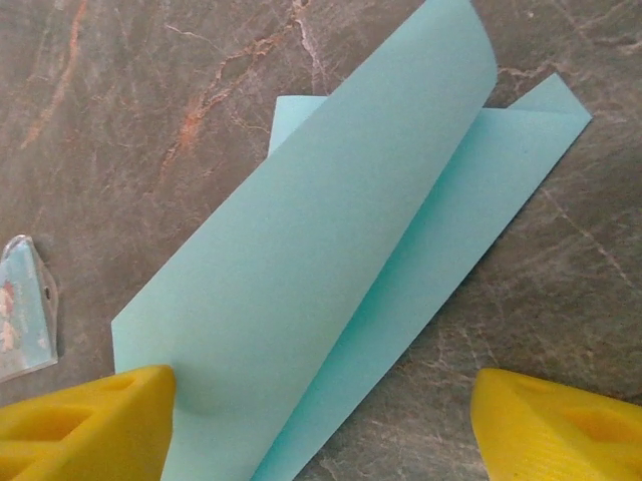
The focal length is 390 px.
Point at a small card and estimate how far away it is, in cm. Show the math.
Position in the image: (20, 312)
Opposite edges: (29, 235), (29, 372)
Apparent span = 372 - 235 = 137 px
Physical span ≈ 9.7 cm
Distance from the camera = focal length × physical span / apparent span = 390 × 9.7 / 137 = 27.6 cm
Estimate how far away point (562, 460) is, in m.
0.061
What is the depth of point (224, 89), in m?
0.139
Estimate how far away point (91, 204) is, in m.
0.205
